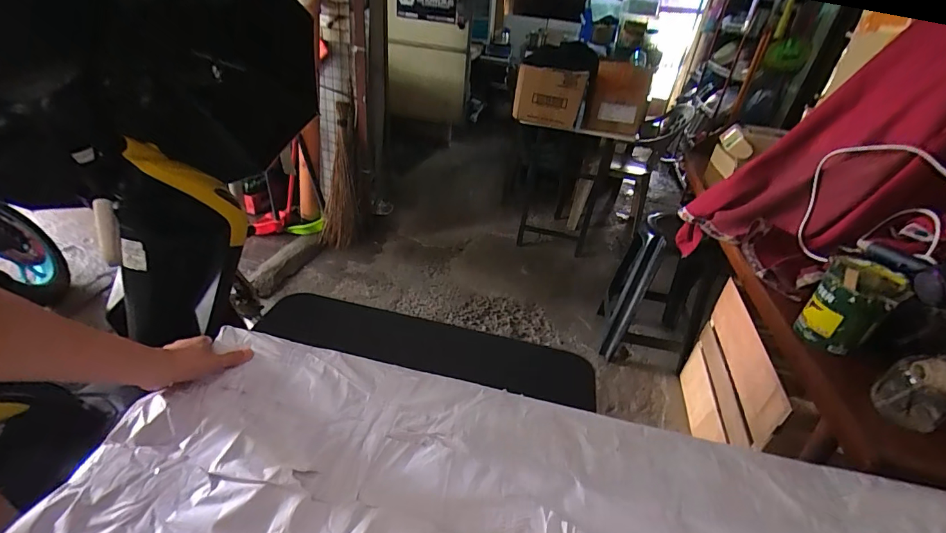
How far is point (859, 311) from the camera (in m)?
0.74
